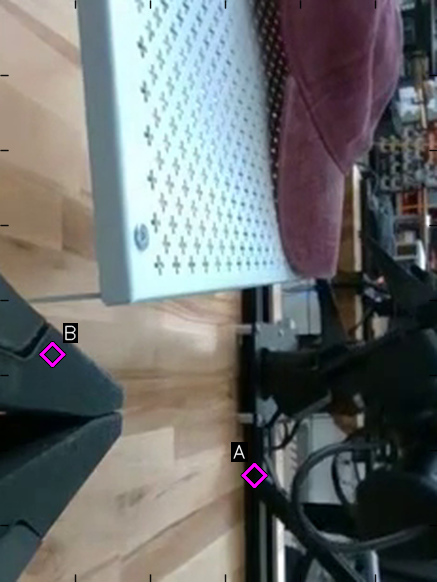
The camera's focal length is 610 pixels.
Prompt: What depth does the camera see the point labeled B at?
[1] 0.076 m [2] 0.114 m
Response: 1

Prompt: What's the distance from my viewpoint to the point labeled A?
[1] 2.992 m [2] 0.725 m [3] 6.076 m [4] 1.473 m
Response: 2

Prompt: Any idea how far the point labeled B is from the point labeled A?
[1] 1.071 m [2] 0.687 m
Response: 2

